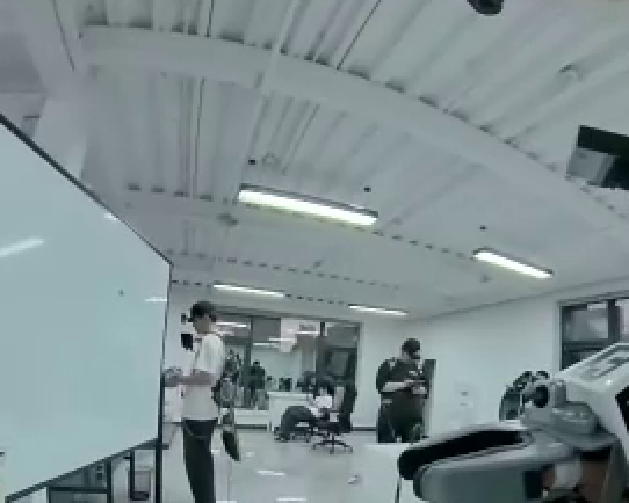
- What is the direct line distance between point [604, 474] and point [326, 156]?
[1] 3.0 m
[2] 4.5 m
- [1] 3.0 m
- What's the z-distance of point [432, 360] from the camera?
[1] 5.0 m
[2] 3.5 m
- [1] 5.0 m
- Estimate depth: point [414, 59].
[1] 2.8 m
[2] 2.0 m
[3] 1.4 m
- [2] 2.0 m
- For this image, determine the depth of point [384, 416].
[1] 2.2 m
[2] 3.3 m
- [2] 3.3 m
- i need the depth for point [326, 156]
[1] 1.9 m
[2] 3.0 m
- [2] 3.0 m
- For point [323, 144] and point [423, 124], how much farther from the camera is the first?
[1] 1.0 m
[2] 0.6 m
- [2] 0.6 m
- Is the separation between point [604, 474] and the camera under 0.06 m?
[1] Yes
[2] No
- [2] No
